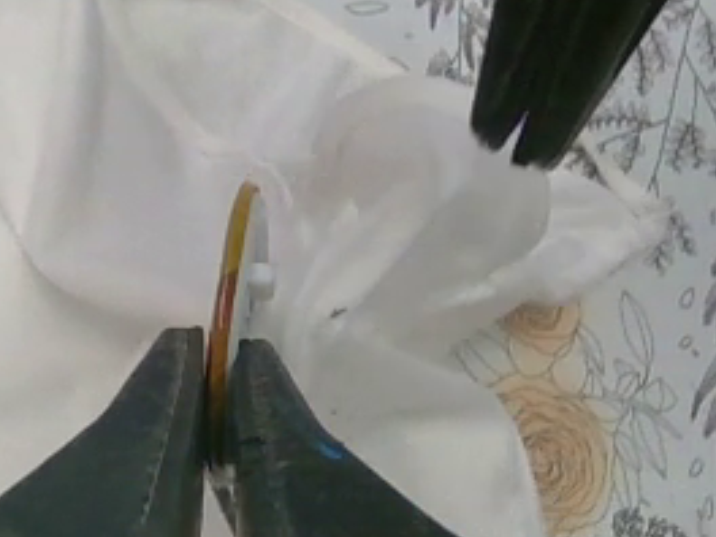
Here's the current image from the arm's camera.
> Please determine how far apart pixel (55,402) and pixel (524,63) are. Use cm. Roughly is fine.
15 centimeters
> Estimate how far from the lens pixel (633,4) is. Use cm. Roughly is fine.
11 centimeters
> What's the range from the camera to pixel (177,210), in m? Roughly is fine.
0.26 meters
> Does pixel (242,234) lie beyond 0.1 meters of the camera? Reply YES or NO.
YES
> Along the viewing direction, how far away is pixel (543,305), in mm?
291 millimeters
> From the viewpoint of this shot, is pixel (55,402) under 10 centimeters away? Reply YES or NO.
NO
